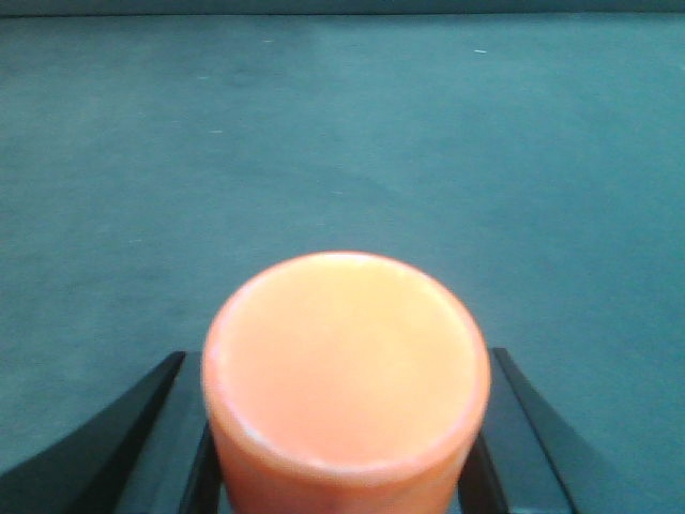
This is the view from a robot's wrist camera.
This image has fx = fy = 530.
Q: Estimate how far from the lens the point at 130,378 is. Use inches. Roughly is fine. Digits only.
A: 16
Q: Please determine whether the point at 487,337 is closer to the camera than the point at 290,44. Reply YES or NO.
A: YES
Q: What's the range from the camera to the point at 398,149? Use inches. Roughly is fine. Digits only.
A: 24
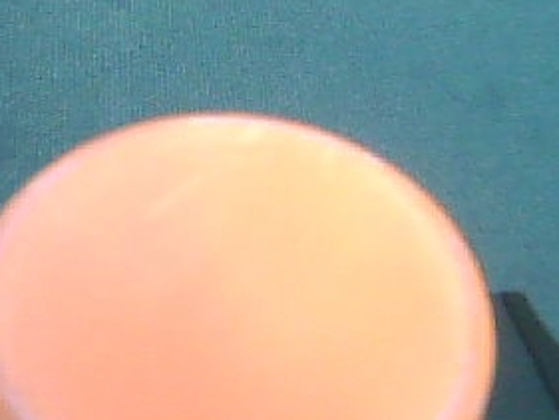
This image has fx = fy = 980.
Q: Estimate how far from the lens the point at 478,24 is. Use inches. Roughly is fine. Digits only.
A: 17
Q: Please determine whether the point at 345,401 is closer to the camera than the point at 269,2. Reply YES or NO.
A: YES
Q: What's the range from the camera to the point at 64,208? Use inches. Roughly is fine. Digits only.
A: 3
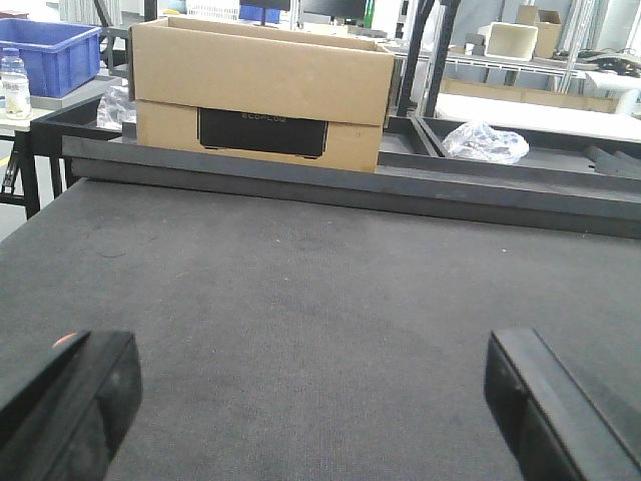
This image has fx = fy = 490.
Q: Estimate how far from the lens the point at 236,73 is. Use inches. Roughly is fine. Digits only.
A: 34
Q: Please determine whether the point at 334,414 is closer to the camera than the point at 557,263. Reply YES or NO.
A: YES
Q: What's the range from the camera to the point at 498,293? Use inches. Roughly is fine. Digits only.
A: 29
